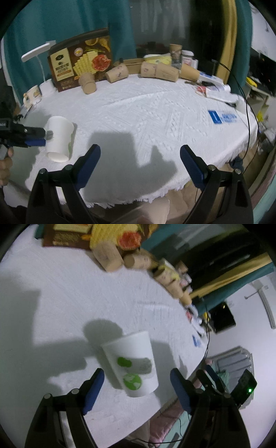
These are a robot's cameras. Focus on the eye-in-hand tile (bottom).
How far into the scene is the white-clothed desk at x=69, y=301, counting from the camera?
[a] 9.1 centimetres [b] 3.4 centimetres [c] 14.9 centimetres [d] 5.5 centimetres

c

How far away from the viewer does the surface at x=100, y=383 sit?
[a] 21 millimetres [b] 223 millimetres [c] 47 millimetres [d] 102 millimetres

d

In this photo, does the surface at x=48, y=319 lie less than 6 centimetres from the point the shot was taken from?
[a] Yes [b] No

b

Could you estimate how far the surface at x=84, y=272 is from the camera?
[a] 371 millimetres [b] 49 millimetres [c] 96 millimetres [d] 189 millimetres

d

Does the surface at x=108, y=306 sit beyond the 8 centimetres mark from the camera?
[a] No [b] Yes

b

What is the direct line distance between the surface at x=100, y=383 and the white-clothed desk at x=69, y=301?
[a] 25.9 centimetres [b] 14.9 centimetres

b

